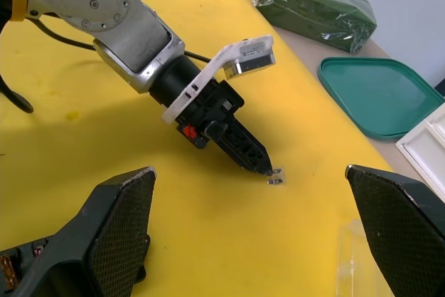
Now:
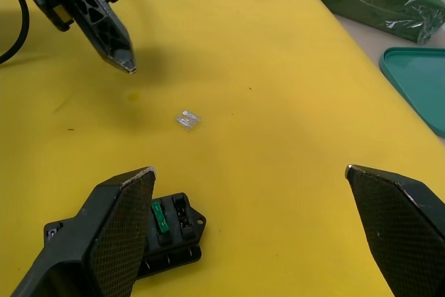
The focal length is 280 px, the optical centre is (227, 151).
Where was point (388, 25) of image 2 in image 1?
[324, 37]
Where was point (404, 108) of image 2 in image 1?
[339, 114]
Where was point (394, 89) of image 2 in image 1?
[329, 96]
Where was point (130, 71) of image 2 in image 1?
moved
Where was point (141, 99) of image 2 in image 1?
[80, 118]
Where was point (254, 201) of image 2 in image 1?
[199, 215]
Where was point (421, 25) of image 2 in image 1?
[351, 37]
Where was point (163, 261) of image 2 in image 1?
hidden
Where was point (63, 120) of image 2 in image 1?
out of view
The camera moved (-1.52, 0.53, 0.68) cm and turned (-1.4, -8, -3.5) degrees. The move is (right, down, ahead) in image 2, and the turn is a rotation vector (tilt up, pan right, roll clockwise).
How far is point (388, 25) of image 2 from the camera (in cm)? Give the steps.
Same point in image 1: (324, 37)
Lens distortion: small
With the camera's turn undone = (324, 37) rotated by (1.4, 8, 3.5) degrees = (379, 29)
Disparity in x = 379 - 388 = -9 px, too small to triangulate
Estimated depth ≈ 50.1 cm
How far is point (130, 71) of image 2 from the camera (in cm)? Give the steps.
Same point in image 1: it moved, so can't triangulate
Estimated depth ≈ 19.9 cm
